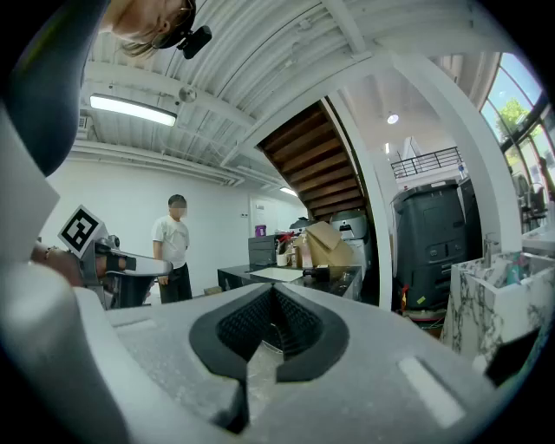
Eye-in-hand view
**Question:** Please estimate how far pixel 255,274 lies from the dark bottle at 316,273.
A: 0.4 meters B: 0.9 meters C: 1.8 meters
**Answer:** A: 0.4 meters

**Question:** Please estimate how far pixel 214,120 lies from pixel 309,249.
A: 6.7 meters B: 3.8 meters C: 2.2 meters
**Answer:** C: 2.2 meters

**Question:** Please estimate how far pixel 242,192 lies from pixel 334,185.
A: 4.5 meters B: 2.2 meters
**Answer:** B: 2.2 meters

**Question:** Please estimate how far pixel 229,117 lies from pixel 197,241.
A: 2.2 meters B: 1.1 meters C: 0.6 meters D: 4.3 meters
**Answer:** A: 2.2 meters

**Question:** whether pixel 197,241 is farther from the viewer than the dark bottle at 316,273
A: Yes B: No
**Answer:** A: Yes

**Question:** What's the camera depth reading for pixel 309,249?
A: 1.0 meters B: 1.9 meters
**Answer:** A: 1.0 meters

